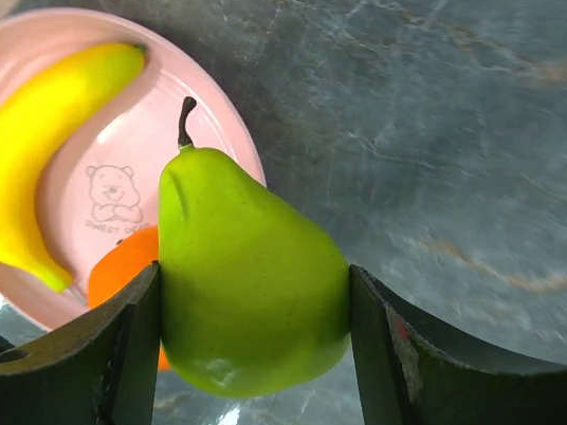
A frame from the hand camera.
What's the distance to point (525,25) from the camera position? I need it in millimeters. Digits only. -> 194
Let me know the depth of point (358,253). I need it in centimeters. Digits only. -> 24.4
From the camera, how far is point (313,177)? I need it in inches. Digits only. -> 9.1
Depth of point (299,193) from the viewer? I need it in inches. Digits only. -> 9.3
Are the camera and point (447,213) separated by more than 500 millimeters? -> no
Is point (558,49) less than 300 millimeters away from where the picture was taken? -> yes
